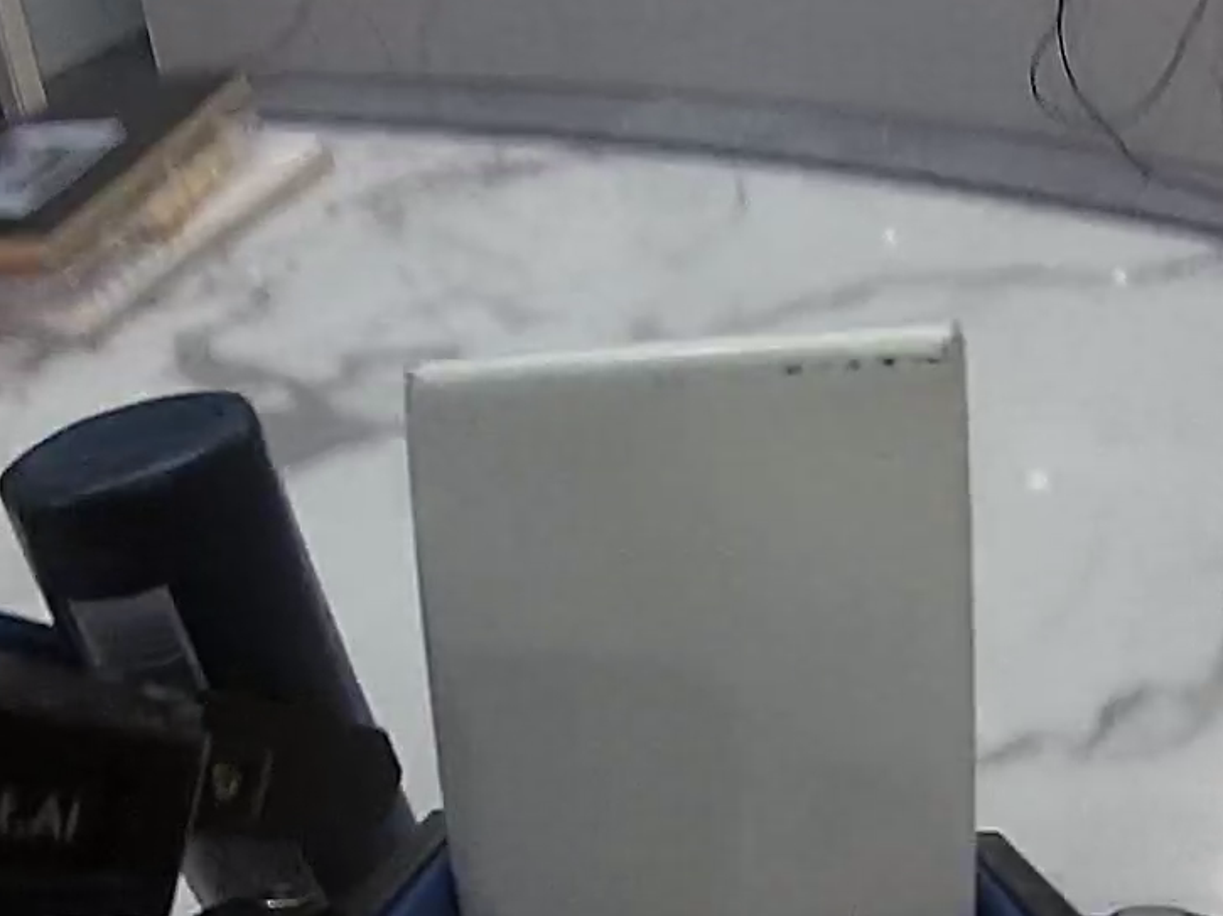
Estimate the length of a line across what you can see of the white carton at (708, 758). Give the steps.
Real span ≈ 5.1 cm
Endpoints: (441, 768), (974, 750)
Apparent span = √((974 − 441)² + (768 − 750)²) = 533 px
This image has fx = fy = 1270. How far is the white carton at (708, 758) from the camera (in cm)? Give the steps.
Distance = focal length × real span ÷ apparent span = 1270 × 5.1 ÷ 533 = 12.2 cm
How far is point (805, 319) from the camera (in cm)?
49.8
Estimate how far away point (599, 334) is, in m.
0.499
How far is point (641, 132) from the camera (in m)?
1.828
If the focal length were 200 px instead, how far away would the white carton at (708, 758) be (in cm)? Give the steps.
Distance = focal length × real span ÷ apparent span = 200 × 5.1 ÷ 533 = 1.9 cm
